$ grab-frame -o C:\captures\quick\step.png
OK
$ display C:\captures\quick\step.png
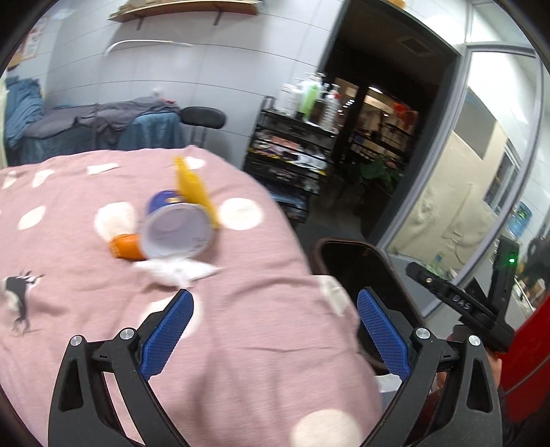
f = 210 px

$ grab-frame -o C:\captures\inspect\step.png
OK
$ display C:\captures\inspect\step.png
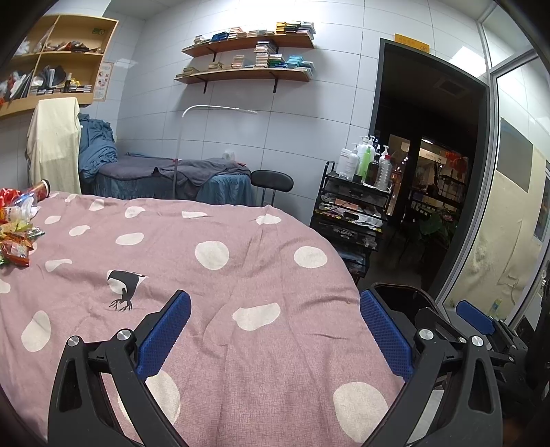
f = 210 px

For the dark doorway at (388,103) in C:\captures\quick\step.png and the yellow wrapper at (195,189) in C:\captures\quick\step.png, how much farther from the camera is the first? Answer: 314.6 centimeters
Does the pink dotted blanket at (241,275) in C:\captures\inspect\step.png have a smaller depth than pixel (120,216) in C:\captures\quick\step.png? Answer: No
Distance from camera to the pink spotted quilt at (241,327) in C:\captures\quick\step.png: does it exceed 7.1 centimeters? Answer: Yes
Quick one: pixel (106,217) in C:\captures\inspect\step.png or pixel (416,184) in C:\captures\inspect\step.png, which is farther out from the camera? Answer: Pixel (416,184) in C:\captures\inspect\step.png
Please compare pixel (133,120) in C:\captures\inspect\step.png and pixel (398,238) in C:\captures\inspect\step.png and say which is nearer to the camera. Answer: Pixel (133,120) in C:\captures\inspect\step.png
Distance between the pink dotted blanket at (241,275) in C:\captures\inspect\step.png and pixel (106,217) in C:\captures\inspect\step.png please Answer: 44.6 centimeters
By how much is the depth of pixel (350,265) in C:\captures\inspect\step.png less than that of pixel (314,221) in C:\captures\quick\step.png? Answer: 103.3 centimeters
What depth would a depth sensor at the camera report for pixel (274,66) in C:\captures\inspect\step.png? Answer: 115.2 centimeters
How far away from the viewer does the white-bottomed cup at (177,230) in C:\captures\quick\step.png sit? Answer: 24.5 centimeters
